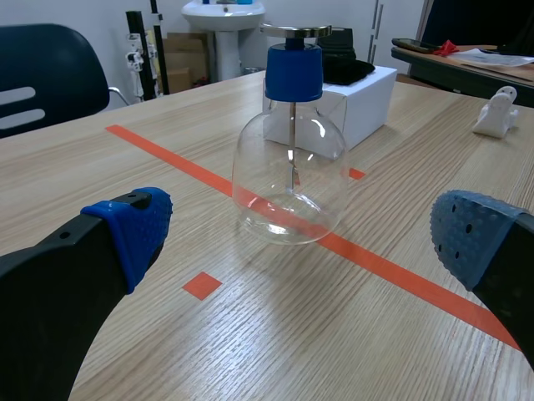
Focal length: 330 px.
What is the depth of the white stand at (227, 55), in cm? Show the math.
Actual span ≈ 15.1 cm
Edges: (217, 56), (239, 54)
Span in pixels = √((239 - 217)² + (56 - 54)²) = 22 px
Depth = focal length × actual span / span in pixels = 330 × 15.1 / 22 = 226.5 cm
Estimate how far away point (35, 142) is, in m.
0.42
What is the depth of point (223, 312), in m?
0.21
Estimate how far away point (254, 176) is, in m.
0.22
